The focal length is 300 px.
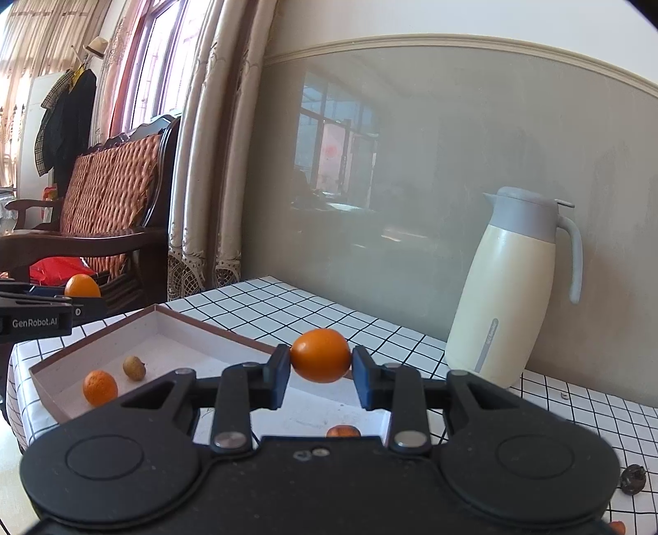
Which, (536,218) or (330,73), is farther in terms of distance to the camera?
(330,73)

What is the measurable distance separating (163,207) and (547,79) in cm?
93.0

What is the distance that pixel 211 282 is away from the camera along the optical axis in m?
0.73

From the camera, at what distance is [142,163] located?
2.568ft

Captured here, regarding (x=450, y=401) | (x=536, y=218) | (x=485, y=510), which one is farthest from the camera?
(x=536, y=218)

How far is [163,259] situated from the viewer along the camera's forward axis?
2.504 feet

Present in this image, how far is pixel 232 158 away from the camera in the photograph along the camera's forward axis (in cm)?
63.8

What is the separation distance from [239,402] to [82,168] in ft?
6.64

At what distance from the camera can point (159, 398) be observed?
0.07 metres

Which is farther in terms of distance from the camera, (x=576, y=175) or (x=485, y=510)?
(x=576, y=175)

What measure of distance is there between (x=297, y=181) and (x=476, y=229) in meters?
0.39

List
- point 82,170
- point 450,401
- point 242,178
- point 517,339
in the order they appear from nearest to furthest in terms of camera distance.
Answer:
1. point 450,401
2. point 517,339
3. point 242,178
4. point 82,170

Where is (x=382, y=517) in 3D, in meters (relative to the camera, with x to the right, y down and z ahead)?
(0.010, 0.038, 0.037)

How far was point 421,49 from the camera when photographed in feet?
1.47

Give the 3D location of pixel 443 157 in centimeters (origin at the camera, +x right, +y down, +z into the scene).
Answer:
(21.2, -21.4, 47.8)

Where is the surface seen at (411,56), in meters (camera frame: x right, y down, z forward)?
(0.174, -0.431, 0.463)

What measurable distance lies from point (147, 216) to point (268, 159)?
1.243 ft

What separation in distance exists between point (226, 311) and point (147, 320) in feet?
0.52

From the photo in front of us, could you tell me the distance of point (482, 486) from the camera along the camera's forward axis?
3.9cm

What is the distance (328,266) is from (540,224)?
42.6 cm

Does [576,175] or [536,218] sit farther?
[576,175]

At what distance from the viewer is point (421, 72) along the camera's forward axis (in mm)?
461

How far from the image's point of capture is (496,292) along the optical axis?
347 mm
